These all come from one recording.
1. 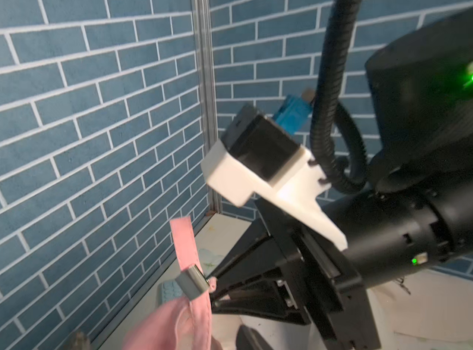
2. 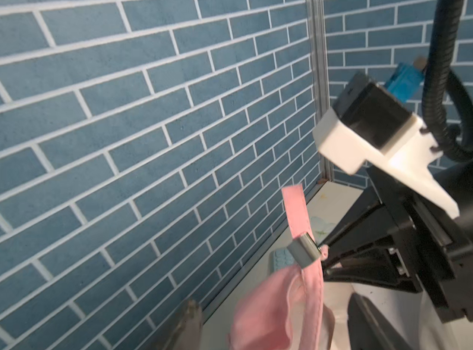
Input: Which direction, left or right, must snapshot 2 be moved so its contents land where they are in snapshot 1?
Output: left
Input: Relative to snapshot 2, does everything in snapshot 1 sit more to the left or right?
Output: left
